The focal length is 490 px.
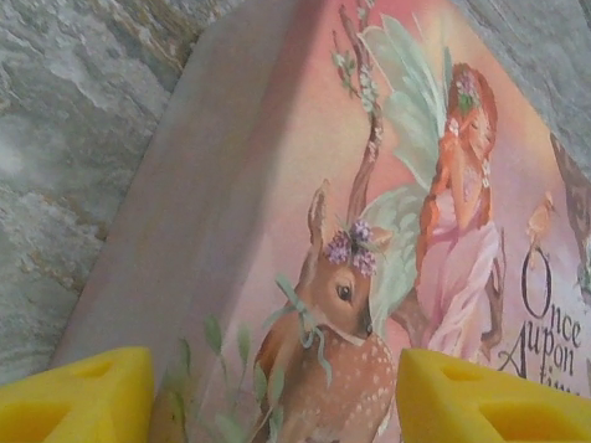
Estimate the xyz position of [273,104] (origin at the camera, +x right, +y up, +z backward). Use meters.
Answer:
(-0.005, 0.028, -0.115)

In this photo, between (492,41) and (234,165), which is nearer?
(234,165)

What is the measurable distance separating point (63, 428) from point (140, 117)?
0.135m

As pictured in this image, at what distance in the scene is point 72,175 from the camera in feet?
0.520

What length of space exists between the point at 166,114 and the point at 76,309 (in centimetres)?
7.6

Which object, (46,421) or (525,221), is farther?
(525,221)

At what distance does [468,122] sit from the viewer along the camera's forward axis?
0.160 m

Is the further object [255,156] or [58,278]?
[58,278]

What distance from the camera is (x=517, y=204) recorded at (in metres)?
0.180

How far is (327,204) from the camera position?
11.2 centimetres

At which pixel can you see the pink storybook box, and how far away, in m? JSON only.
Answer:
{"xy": [239, 155], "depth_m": 0.118}

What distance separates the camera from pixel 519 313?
17.5 centimetres

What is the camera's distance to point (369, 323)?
119mm

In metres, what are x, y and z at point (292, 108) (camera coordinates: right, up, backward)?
(-0.001, 0.025, -0.108)

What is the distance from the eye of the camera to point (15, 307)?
0.471ft

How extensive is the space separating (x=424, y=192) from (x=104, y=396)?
0.099m

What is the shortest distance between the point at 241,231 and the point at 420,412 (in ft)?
0.155

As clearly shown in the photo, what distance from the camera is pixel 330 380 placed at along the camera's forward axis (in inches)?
4.27
